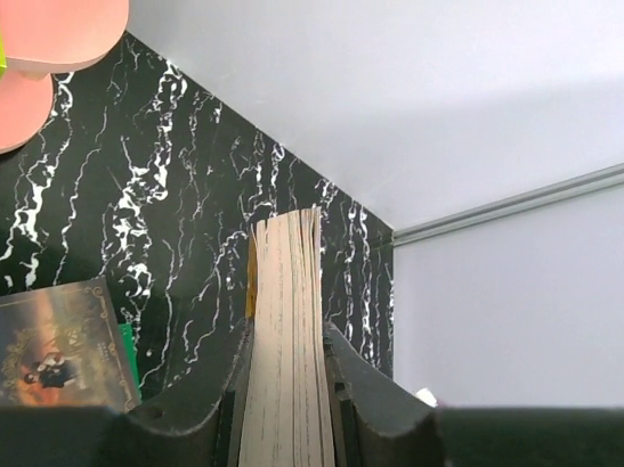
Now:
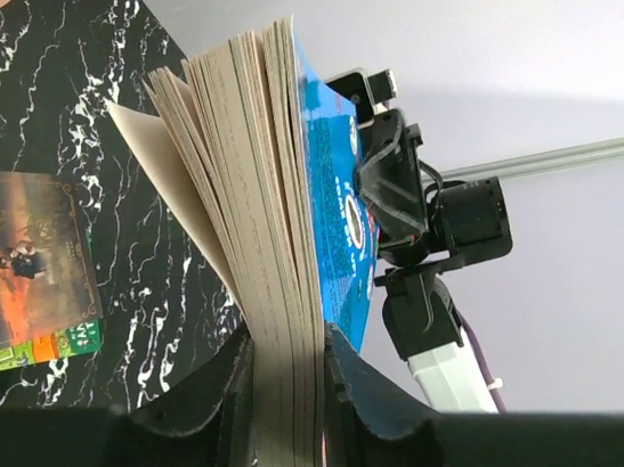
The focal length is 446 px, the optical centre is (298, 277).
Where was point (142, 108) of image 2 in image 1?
[193, 183]
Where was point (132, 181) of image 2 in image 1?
[185, 259]
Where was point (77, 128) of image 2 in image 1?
[121, 221]
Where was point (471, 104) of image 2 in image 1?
[580, 99]
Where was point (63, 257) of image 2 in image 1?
[95, 360]
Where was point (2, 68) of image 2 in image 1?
[44, 186]
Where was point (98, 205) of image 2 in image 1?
[147, 292]
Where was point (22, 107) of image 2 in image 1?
[64, 217]
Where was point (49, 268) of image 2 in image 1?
[80, 373]
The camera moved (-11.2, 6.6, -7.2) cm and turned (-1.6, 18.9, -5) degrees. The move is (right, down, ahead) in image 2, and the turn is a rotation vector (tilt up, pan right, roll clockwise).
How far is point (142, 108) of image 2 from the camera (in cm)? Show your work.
In image 1: (193, 183)
Lens distortion: small
Without the rotation = (193, 183) rotated by (1.6, -18.9, 5) degrees = (28, 138)
Parallax in x = 28 - 142 = -114 px
Pixels from centre = 28 - 298 = -270 px
Depth = (focal length · move right - pixels from centre · move ahead) / parallax = (446 · (-11.2) - (-270) · (-7.2)) / (-114) = (-4995.2 - 1944) / (-114) = -6939.2 / (-114) = 60.9 cm
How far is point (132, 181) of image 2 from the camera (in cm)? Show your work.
In image 1: (185, 259)
Lens distortion: small
Without the rotation = (185, 259) rotated by (1.6, -18.9, 5) degrees = (10, 224)
Parallax in x = 10 - 132 = -122 px
Pixels from centre = 10 - 298 = -288 px
Depth = (focal length · move right - pixels from centre · move ahead) / parallax = (446 · (-11.2) - (-288) · (-7.2)) / (-122) = (-4995.2 - 2073.6) / (-122) = -7068.8 / (-122) = 57.9 cm
